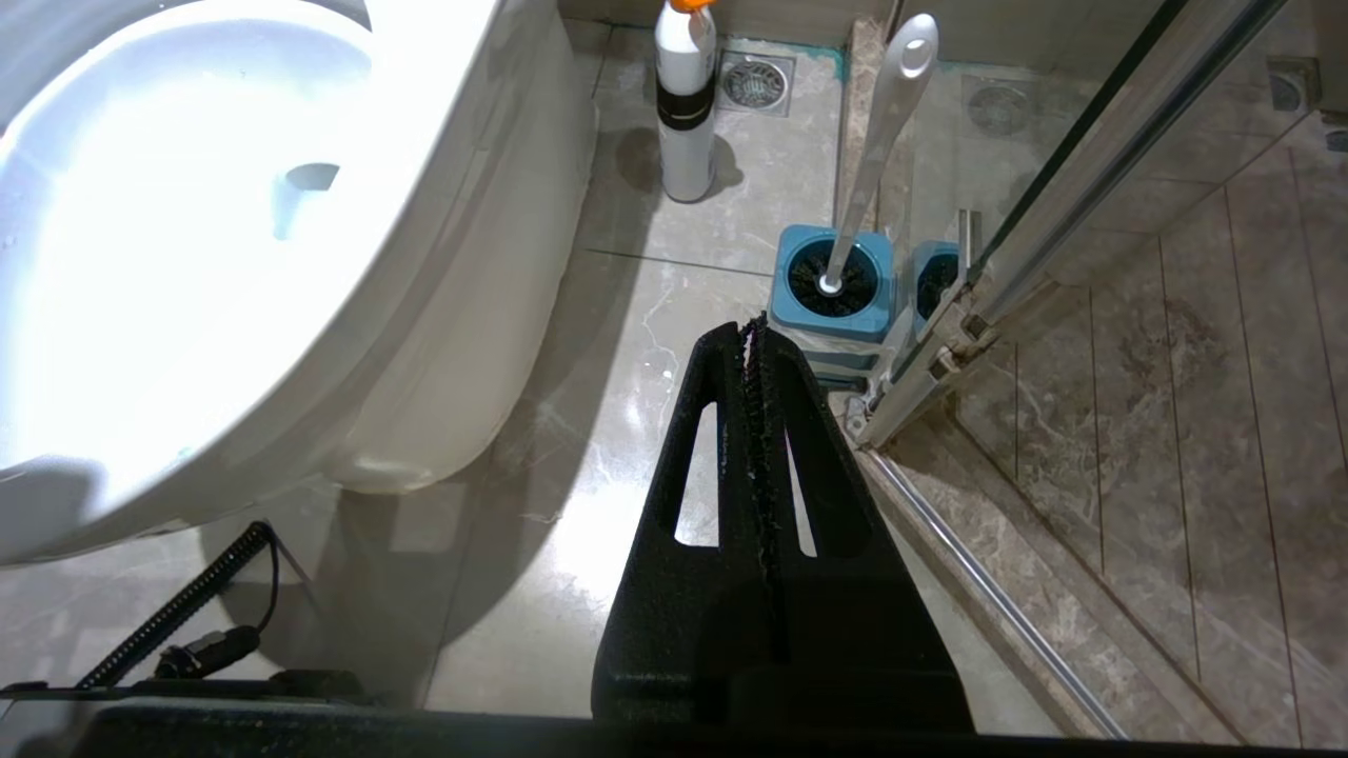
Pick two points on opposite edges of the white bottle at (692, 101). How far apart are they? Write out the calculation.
True span ≈ 5.6 cm
Edge pixels: (657, 101), (713, 101)
Apparent span = 713 - 657 = 56 px
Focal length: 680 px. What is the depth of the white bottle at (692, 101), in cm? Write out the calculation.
Depth = focal length × true span / apparent span = 680 × 5.6 / 56 = 68.0 cm
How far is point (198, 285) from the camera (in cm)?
51.5
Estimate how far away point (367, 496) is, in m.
0.709
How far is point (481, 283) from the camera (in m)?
0.555
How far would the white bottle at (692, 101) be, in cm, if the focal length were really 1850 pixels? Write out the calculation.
Depth = focal length × true span / apparent span = 1850 × 5.6 / 56 = 185.0 cm
